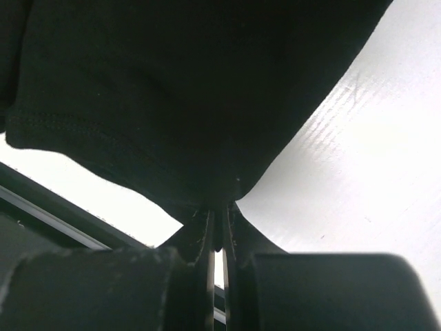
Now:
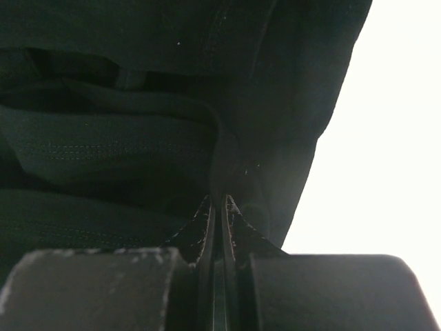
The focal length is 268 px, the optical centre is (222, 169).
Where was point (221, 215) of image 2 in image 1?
on the gripper
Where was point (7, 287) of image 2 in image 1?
on the gripper
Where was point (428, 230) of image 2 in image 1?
out of view
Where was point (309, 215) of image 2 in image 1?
out of view
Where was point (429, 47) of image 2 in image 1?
out of view
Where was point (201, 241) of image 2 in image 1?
on the gripper
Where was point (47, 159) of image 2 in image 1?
out of view
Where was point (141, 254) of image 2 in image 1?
on the gripper
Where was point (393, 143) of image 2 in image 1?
out of view
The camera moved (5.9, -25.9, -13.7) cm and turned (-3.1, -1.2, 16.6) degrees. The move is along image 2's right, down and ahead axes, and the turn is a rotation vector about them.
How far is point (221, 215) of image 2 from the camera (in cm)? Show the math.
Match in image 1: it moves with the camera, so can't triangulate
Depth by eye ≈ 10.9 cm
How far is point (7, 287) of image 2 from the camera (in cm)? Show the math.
Match in image 1: it moves with the camera, so can't triangulate
Depth by eye ≈ 3.0 cm
